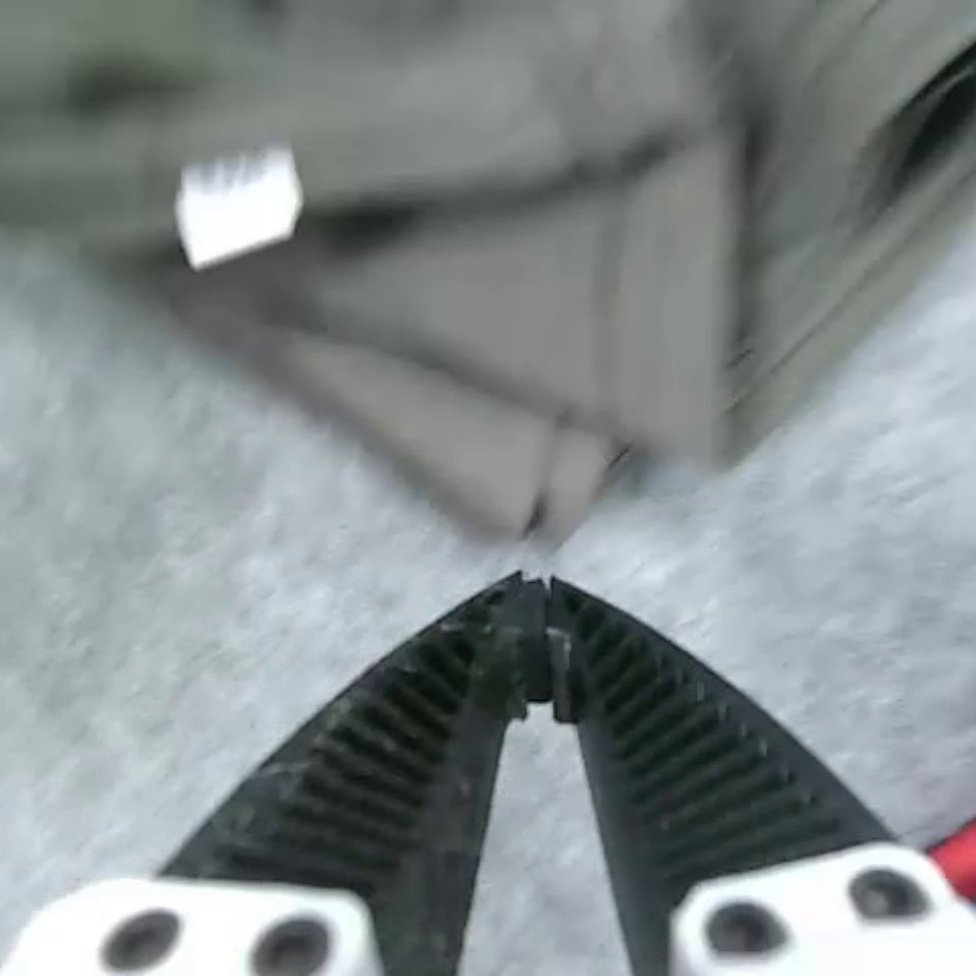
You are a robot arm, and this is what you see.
Question: The white tag at pixel column 238, row 204: how wide? No need to be exact. Write numbers in words.
Answer: Twenty-two millimetres

Question: Please tell me the depth of the white tag at pixel column 238, row 204 as seen from the camera. No need to be exact. Write numbers in words.
Answer: One hundred sixty-nine millimetres

